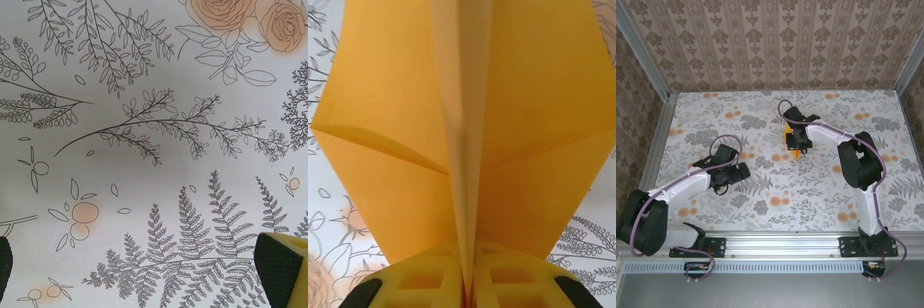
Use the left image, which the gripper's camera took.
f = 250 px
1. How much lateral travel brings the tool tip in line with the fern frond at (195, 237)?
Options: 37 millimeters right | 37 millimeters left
37 millimeters right
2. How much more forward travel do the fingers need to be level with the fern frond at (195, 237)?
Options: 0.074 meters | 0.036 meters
0.036 meters
